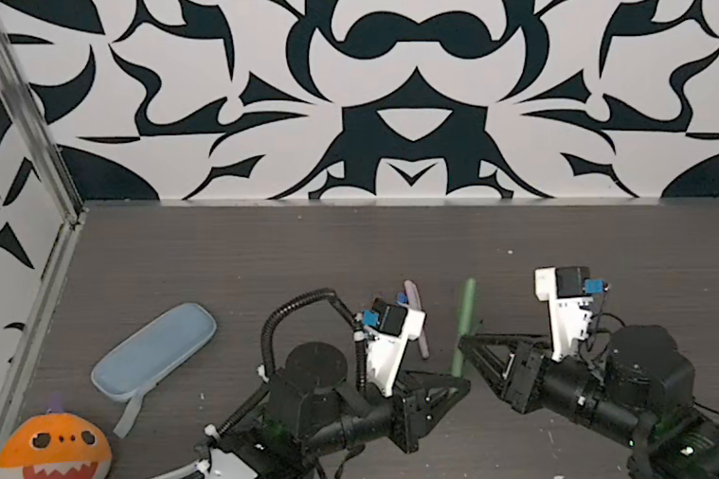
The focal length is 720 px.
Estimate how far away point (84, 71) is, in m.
1.091
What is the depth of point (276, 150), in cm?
121.0
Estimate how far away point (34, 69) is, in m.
1.089
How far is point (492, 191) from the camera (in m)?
1.289
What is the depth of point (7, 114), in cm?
111.1
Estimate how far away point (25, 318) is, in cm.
115.3
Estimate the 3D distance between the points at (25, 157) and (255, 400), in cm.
75.0
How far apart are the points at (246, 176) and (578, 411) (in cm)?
78.2
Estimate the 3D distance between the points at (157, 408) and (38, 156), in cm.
50.4
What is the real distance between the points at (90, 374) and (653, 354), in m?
0.746
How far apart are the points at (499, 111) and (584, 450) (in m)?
0.544
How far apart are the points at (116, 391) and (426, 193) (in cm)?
61.4
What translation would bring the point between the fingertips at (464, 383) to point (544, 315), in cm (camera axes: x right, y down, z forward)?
6.7, -7.8, -8.6
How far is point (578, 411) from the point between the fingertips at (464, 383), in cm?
14.2
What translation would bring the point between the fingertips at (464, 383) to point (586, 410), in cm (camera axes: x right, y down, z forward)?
10.5, 1.1, -9.8
